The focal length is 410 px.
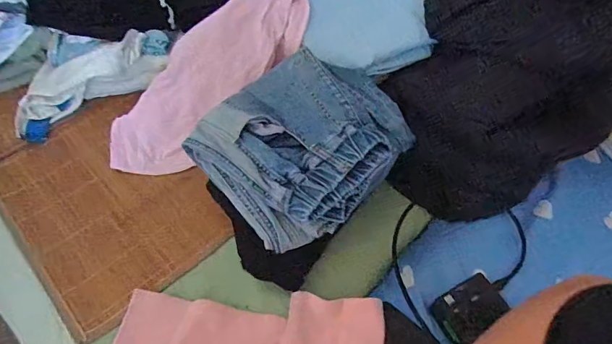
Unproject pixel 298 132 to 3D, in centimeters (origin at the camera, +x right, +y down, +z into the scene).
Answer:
(-0.9, -4.9, 51.3)

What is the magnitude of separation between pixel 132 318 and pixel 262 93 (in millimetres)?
332

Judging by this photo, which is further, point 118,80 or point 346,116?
point 118,80

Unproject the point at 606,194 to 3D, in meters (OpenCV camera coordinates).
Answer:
(0.451, 0.033, 0.617)

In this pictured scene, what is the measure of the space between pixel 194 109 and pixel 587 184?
625mm

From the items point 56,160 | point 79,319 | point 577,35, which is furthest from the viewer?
point 56,160

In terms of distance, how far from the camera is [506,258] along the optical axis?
0.56 m

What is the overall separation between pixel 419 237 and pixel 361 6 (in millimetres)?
379

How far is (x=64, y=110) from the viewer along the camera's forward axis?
742mm

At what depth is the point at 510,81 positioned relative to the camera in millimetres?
631

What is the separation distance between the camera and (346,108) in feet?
1.77

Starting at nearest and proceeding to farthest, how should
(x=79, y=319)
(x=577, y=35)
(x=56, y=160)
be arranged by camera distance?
(x=79, y=319) → (x=577, y=35) → (x=56, y=160)

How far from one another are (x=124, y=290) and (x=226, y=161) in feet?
0.78

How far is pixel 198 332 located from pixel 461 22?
0.58m

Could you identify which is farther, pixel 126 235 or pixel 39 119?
pixel 39 119

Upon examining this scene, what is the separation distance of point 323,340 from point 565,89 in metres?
0.50

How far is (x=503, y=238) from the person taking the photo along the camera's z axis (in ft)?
1.86

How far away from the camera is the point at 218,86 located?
682 millimetres

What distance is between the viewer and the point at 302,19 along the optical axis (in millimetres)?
670

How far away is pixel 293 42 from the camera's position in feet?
2.21

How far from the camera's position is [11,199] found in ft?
2.15

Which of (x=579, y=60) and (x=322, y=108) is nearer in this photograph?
(x=322, y=108)

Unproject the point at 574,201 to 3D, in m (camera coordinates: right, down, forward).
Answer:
(0.395, 0.043, 0.604)
